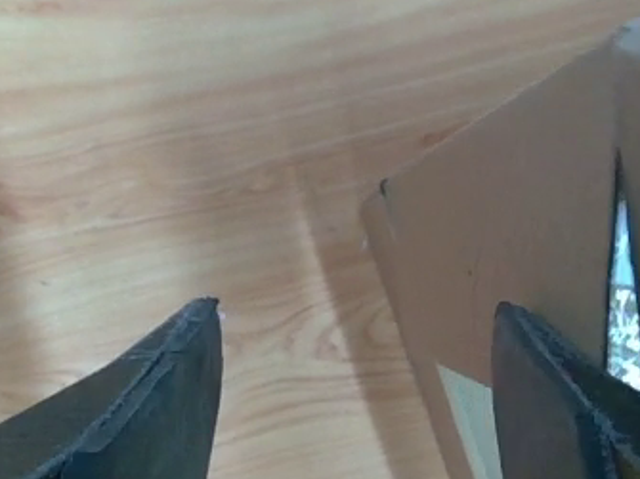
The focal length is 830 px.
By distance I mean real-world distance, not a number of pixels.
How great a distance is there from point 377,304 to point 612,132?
0.226 m

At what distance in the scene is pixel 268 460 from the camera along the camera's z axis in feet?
1.079

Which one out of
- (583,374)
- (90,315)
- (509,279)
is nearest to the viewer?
(583,374)

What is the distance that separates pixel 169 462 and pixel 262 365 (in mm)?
223

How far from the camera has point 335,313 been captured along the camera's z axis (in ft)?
1.103

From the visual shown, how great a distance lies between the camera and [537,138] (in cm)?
14.2

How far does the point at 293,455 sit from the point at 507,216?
0.198m

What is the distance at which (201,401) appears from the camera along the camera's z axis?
0.427 feet

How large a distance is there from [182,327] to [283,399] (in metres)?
0.207

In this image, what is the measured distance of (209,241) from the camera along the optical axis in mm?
333

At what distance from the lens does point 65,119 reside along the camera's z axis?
12.97 inches

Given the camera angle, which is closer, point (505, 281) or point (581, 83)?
point (581, 83)

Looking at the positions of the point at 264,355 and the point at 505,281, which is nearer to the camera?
the point at 505,281

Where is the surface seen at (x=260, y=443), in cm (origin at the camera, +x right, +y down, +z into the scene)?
(-2.3, 8.1, 32.9)

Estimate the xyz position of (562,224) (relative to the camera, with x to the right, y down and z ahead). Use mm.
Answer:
(40, -3, 135)

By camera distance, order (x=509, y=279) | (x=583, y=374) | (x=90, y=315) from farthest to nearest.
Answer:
(x=90, y=315), (x=509, y=279), (x=583, y=374)

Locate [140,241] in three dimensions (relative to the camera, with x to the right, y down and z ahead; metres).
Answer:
(-0.070, 0.001, 0.329)

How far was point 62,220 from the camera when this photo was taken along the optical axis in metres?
0.326

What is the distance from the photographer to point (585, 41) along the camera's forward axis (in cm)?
35.9

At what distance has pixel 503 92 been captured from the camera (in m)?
0.353

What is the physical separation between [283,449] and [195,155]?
0.122 meters

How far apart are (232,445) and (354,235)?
3.80 inches

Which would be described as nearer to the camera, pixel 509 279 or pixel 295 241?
pixel 509 279
